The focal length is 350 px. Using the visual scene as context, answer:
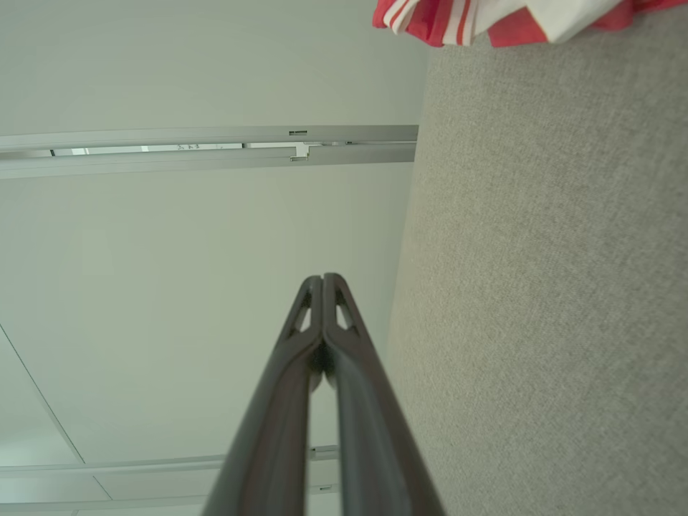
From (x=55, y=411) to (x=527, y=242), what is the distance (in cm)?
123.6

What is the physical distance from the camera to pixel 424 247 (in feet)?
1.122

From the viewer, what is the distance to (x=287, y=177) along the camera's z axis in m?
0.659

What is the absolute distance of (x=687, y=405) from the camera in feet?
0.402

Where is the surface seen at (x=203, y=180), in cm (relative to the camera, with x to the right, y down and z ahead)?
(-26.3, -14.5, 63.8)

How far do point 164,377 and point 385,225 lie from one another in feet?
2.260

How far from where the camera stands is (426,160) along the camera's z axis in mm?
332

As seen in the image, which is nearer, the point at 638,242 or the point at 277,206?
the point at 638,242

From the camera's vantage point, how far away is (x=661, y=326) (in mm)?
130

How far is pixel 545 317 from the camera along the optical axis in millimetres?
185

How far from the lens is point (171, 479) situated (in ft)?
3.679

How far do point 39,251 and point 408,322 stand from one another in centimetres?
75.2

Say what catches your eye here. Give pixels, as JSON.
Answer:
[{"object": "garment", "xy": [498, 18]}]

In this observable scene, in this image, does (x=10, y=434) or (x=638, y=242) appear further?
(x=10, y=434)

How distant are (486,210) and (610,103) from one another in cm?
9.5

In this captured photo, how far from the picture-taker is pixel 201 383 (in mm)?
908

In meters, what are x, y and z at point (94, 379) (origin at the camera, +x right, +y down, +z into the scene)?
(-0.654, 0.321, 0.857)

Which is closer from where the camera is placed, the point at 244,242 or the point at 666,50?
the point at 666,50
